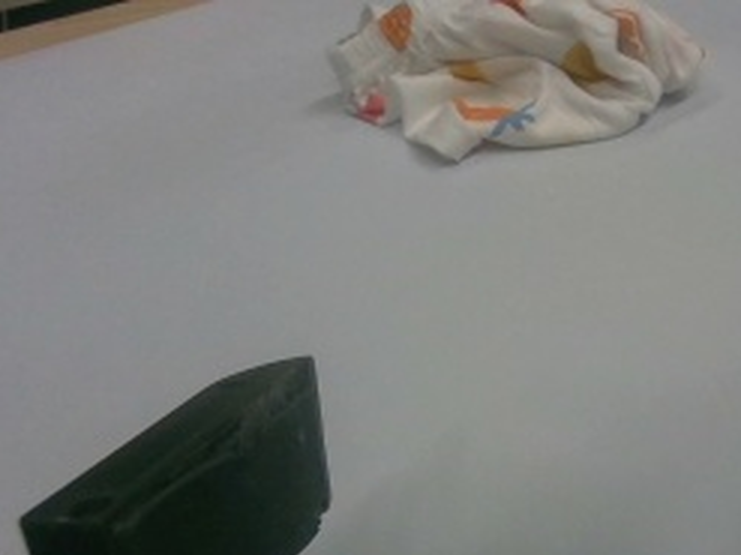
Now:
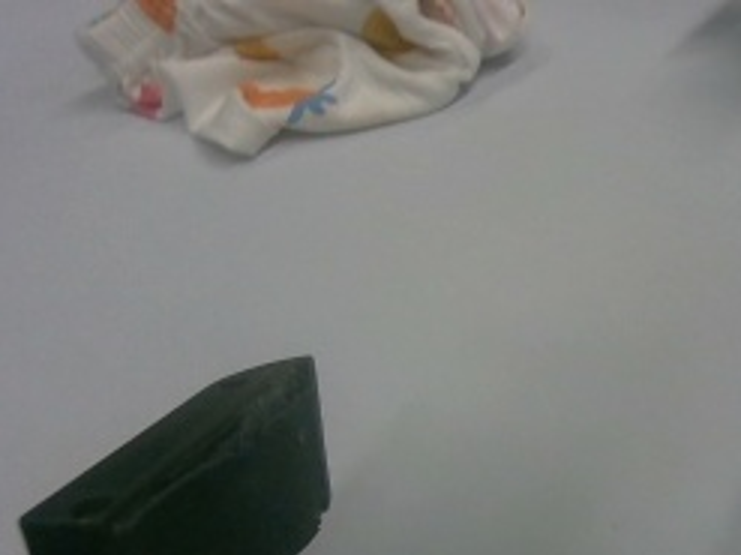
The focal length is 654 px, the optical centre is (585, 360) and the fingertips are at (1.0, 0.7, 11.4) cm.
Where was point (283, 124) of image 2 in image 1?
[485, 137]
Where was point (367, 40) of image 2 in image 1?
[565, 69]
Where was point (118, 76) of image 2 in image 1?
[352, 85]
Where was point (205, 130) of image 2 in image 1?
[420, 135]
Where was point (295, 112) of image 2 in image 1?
[498, 126]
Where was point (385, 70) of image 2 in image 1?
[578, 96]
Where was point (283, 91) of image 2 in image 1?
[487, 108]
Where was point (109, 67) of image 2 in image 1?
[347, 77]
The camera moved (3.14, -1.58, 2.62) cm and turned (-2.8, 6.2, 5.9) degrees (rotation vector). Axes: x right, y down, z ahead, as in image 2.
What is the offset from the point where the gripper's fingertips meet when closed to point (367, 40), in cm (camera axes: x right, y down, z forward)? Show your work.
Same point in image 1: (565, 69)
Lens distortion: small
Corrected for the turn = (565, 69) rotated by (2.8, -6.2, -5.9) degrees = (460, 34)
Disparity in x = 460 - 367 = 93 px
Pixels from centre = 460 - 585 = -125 px
Depth = (focal length × move right - pixels from centre × move ahead) / disparity = (654 × 3.14 - (-125) × 2.62) / 93 = (2053.56 - (-327.5)) / 93 = 2381.06 / 93 = 25.6 cm
Right of the camera ≈ -8.6 cm
Down from the camera ≈ -12.7 cm
From the fingertips = (right, down, depth) - fingertips = (-8.6, -12.7, 25.6) - (1.0, 0.7, 11.4) = (-9.6, -13.4, 14.2) cm
If I closed now, would that point be between the fingertips? no
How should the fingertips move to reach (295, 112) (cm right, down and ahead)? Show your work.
Same point in image 1: (498, 126)
Lens distortion: small
Corrected for the turn = (498, 126) rotated by (2.8, -6.2, -5.9) degrees = (396, 98)
Disparity in x = 396 - 295 = 101 px
Pixels from centre = 396 - 585 = -189 px
Depth = (focal length × move right - pixels from centre × move ahead) / disparity = (654 × 3.14 - (-189) × 2.62) / 101 = (2053.56 - (-495.18)) / 101 = 2548.74 / 101 = 25.2 cm
Right of the camera = (x - centre x) × depth / focal length = (295 - 585) × 25.2 / 654 = -11.2 cm
Down from the camera = (y - centre y) × depth / focal length = (112 - 360) × 25.2 / 654 = -9.6 cm
From the fingertips = (right, down, depth) - fingertips = (-11.2, -9.6, 25.2) - (1.0, 0.7, 11.4) = (-12.2, -10.3, 13.8) cm
If I closed now, would that point be between the fingertips? no
